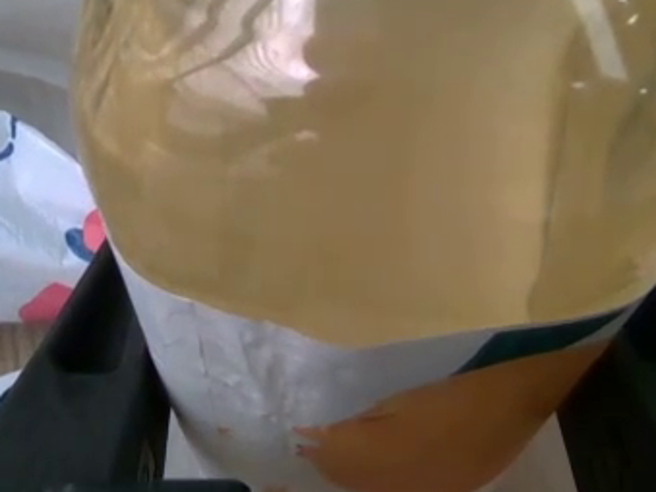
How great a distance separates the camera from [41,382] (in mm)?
81

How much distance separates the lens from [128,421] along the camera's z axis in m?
0.079

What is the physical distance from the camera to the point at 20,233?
18.2cm

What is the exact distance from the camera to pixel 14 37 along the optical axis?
0.279 m

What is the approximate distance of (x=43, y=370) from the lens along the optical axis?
8.3 cm

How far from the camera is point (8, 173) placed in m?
0.176

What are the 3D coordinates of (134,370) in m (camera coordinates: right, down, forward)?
(-0.026, 0.017, 0.084)

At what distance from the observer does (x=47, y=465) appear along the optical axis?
72mm

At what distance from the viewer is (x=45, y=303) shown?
20.0 cm

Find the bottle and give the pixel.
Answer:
(399, 192)
